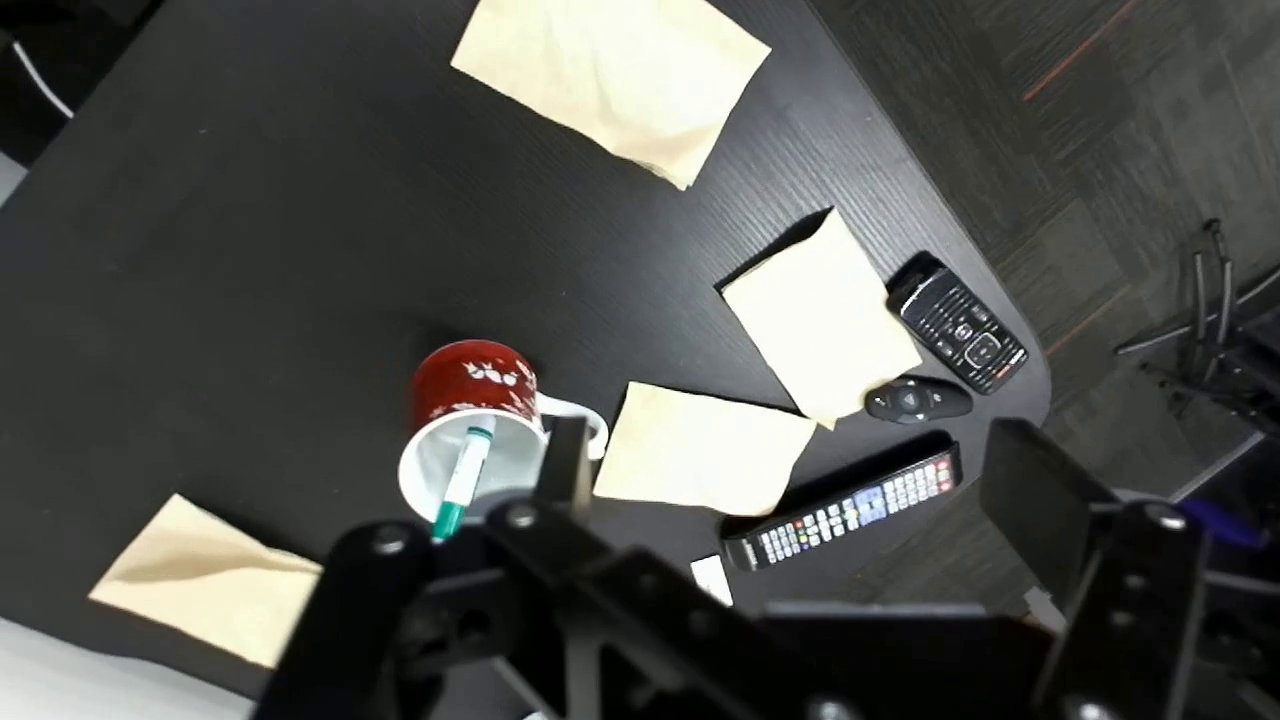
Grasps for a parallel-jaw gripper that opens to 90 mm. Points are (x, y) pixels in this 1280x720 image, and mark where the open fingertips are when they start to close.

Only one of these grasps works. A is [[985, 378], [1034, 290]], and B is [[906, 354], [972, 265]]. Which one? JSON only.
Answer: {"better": "B", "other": "finger_hits_object"}

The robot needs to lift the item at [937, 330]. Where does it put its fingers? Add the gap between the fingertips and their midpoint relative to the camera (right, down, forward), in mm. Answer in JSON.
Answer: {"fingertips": [[922, 360], [990, 294]], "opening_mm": 75, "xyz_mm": [256, -29, 604]}

